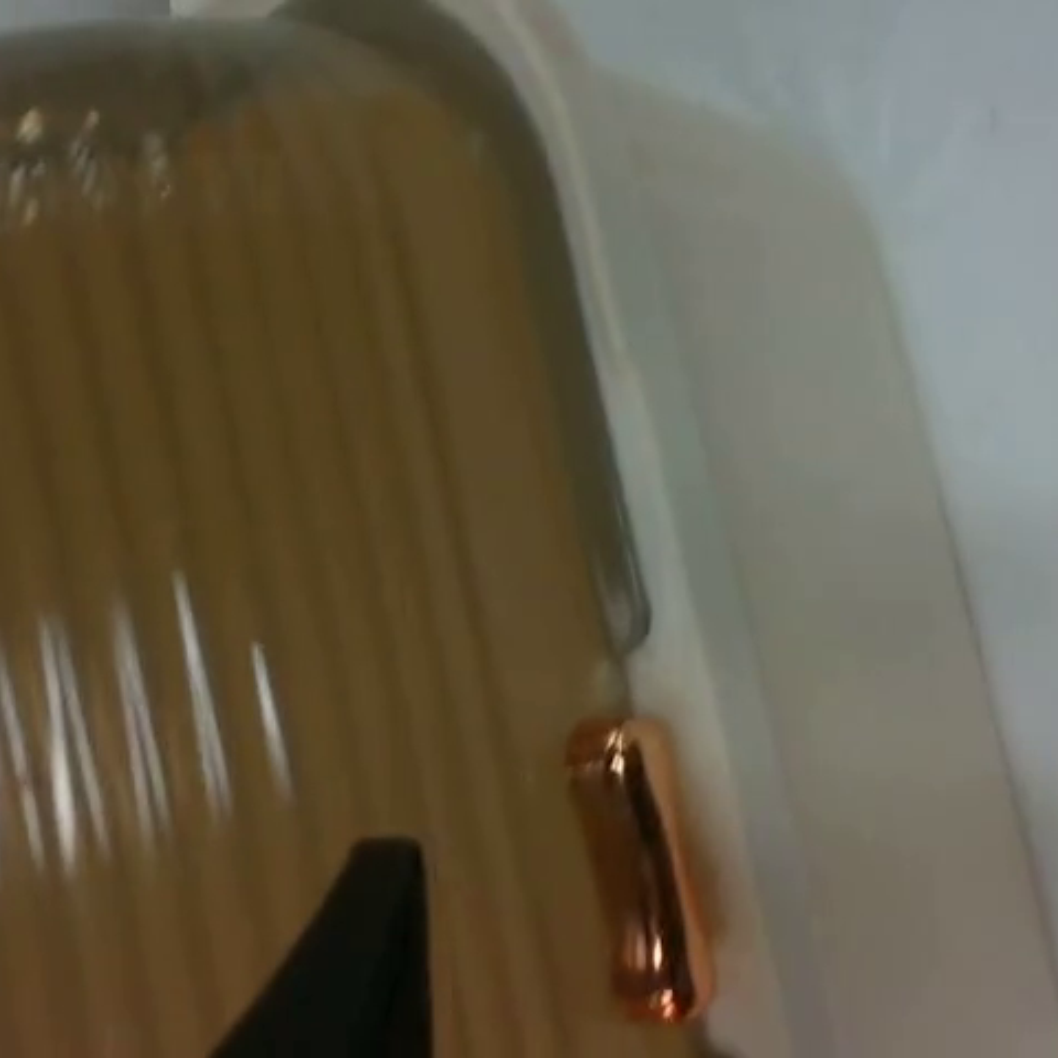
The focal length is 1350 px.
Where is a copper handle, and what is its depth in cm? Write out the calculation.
Pixel: (640, 871)
Edges: (597, 879), (687, 861)
Size in pixels = √((687 − 597)² + (879 − 861)²) = 92 px
Physical size ≈ 1.4 cm
Depth = focal length × physical size / size in pixels = 1350 × 1.4 / 92 = 20.5 cm
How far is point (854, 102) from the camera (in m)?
0.31
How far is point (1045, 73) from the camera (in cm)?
27.9
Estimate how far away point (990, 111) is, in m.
0.29
